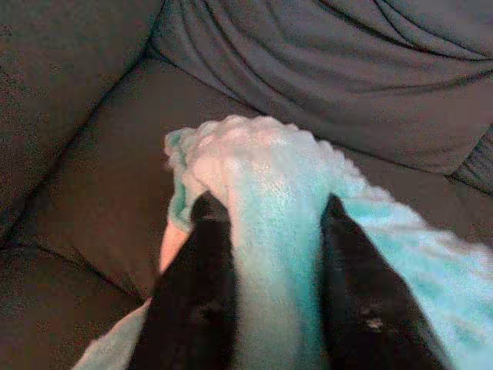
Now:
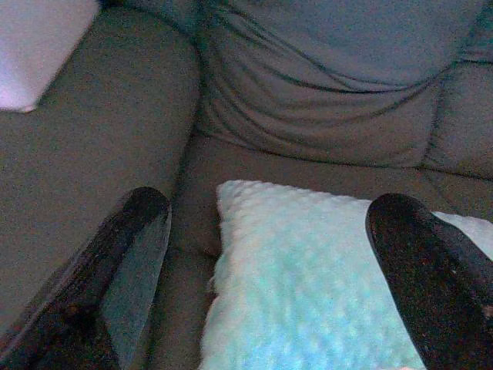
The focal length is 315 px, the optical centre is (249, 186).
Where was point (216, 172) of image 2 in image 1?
[161, 122]
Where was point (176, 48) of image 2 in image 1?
out of view
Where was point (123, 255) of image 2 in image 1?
on the gripper
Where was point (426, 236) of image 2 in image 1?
on the gripper
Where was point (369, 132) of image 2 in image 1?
[405, 114]
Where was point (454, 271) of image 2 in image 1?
on the gripper
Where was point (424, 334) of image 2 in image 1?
on the gripper
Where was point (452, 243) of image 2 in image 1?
on the gripper
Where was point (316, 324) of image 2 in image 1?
out of view
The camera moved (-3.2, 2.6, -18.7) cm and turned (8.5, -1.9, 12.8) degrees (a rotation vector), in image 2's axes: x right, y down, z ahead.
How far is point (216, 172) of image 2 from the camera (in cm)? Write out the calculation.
Match in image 1: (161, 122)
Lens distortion: small
Corrected for the turn = (161, 122) rotated by (-8.5, 1.9, -12.8) degrees = (167, 189)
Disparity in x = 167 - 216 = -49 px
Pixels from centre = 167 - 249 = -82 px
Depth = (focal length * move right - pixels from centre * move ahead) / disparity = (315 * (-3.2) - (-82) * (-18.7)) / (-49) = (-1008 - 1533.4) / (-49) = -2541.4 / (-49) = 51.9 cm
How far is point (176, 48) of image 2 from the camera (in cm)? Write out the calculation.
Match in image 1: out of view, so can't triangulate
Estimated depth ~ 51.1 cm
